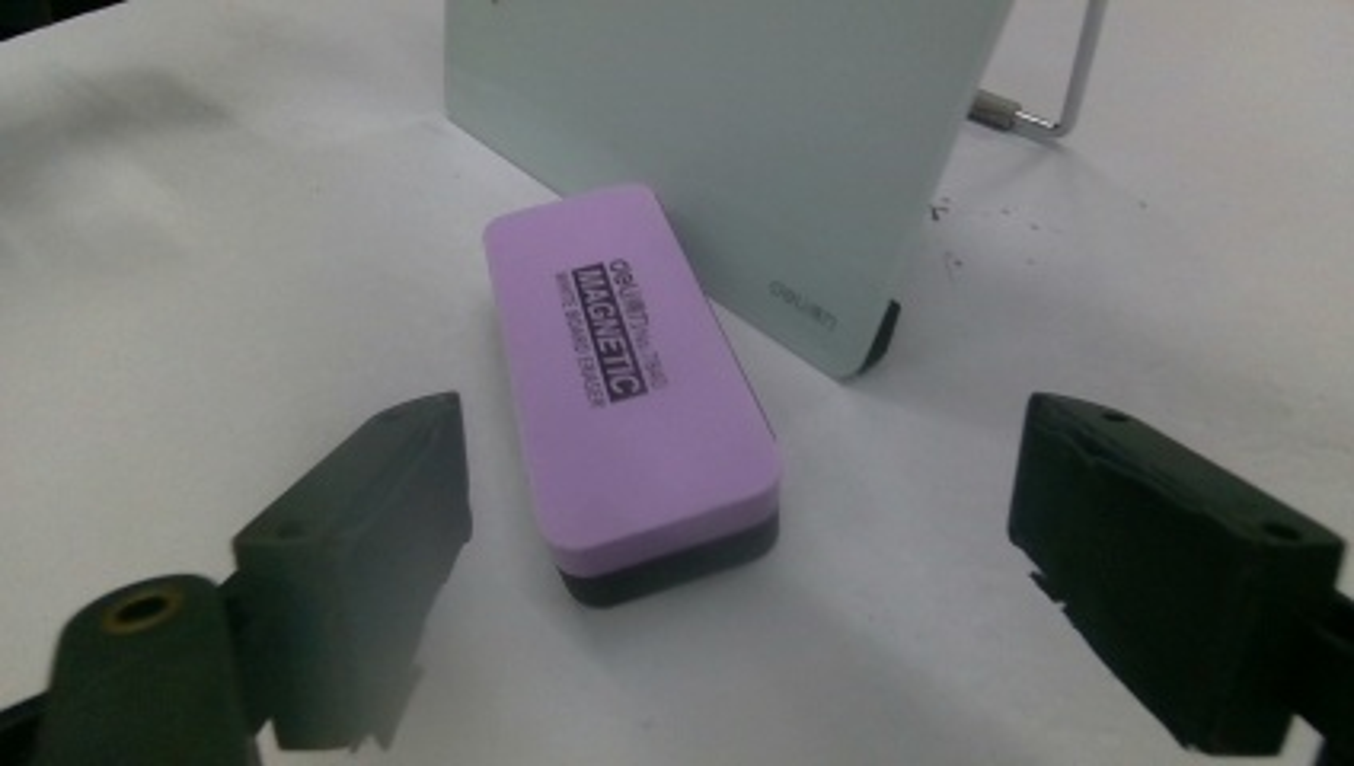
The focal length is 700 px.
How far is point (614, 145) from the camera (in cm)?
21.8
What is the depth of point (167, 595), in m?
0.061
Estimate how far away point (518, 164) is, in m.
0.260
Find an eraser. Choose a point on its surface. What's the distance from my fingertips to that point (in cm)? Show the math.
Where the fingertips would meet: at (730, 423), depth ≈ 11.2 cm
Eraser: at (649, 454), depth ≈ 14.0 cm
Forward = object depth − fingertip depth = 14.0 − 11.2 = 2.8 cm
Right of the fingertips ≈ -1.4 cm
Down from the fingertips ≈ 0.8 cm
Straight-line distance = √(forward² + right² + down²) = √(2.8² + (-1.4)² + 0.8²) = 3.2 cm
